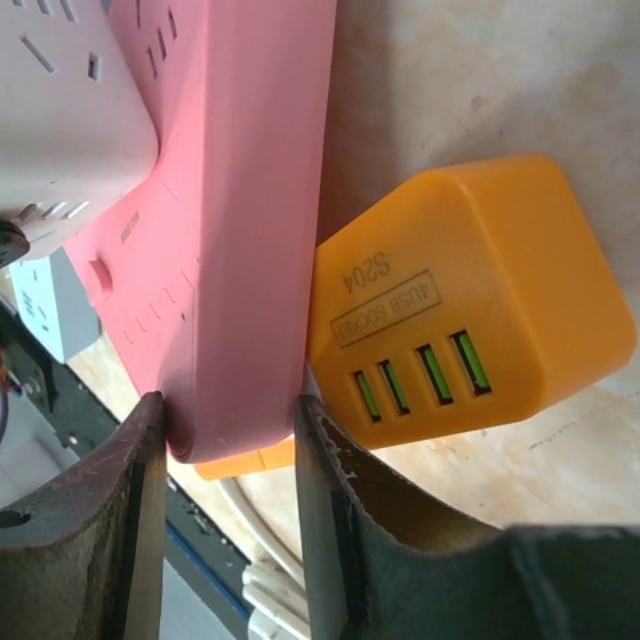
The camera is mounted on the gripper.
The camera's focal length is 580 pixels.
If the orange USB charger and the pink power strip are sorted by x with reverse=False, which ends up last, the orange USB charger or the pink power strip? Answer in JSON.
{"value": "the orange USB charger"}
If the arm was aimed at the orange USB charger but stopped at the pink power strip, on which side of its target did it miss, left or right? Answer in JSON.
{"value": "left"}
